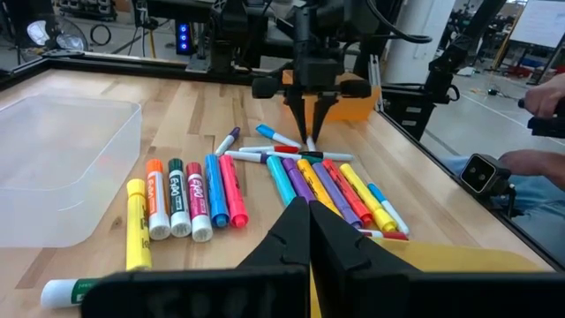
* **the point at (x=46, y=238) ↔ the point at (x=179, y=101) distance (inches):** 15.3
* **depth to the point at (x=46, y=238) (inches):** 9.4
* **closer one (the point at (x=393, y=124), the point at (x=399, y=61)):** point at (x=393, y=124)
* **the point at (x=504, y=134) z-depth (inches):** 117.1
